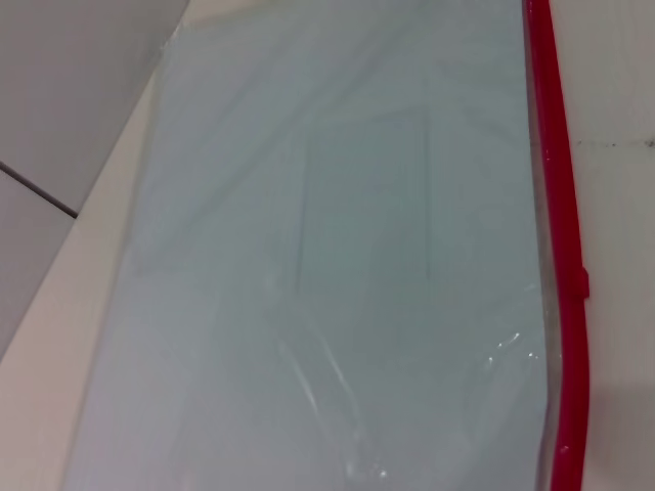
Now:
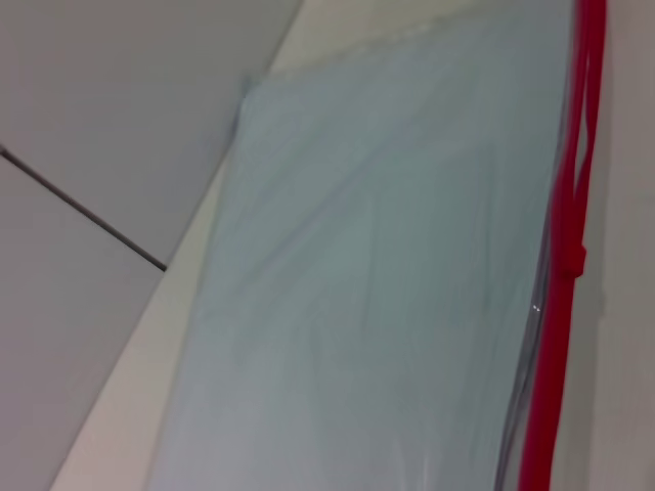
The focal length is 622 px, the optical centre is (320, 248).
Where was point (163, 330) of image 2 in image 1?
[72, 278]
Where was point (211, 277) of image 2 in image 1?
[123, 227]
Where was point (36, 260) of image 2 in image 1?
out of view
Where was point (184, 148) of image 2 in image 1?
[98, 94]
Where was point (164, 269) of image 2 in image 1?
[75, 216]
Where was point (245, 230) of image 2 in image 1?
[158, 181]
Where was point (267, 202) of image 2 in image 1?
[182, 153]
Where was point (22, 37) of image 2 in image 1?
out of view
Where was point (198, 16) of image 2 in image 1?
out of view
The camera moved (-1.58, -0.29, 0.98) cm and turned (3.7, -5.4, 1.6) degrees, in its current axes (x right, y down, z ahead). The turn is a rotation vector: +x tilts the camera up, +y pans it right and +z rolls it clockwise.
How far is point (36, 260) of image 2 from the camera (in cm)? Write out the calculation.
Same point in image 1: out of view, so can't triangulate
Estimated depth ≈ 31.9 cm
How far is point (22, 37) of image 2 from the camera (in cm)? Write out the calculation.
Same point in image 1: out of view, so can't triangulate
Estimated depth ≈ 30.3 cm
